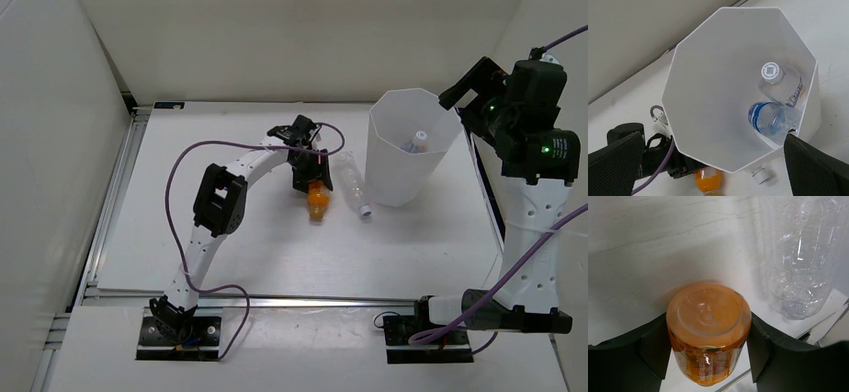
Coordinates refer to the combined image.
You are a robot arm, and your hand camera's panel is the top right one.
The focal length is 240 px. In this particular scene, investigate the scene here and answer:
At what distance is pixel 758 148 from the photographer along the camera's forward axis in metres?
0.525

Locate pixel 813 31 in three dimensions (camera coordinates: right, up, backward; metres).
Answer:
(0.223, 0.155, -0.560)

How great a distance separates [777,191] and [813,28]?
1.266ft

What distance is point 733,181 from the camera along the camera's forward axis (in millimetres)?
574

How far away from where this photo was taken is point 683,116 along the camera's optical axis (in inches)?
14.58

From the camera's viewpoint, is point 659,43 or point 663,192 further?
point 659,43

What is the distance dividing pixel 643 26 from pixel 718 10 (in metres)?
0.401

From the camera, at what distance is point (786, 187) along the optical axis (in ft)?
1.672

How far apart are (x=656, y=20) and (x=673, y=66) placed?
14.06 inches

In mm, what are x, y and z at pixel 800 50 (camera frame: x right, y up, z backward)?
(108, 62, -313)

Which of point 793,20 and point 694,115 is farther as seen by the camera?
point 793,20

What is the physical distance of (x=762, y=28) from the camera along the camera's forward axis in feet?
1.149

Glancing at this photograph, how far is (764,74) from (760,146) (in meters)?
0.210

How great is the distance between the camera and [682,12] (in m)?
0.671

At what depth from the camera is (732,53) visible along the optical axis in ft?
1.369

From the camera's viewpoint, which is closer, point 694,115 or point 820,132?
point 694,115

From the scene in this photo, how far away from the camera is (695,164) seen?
519 mm
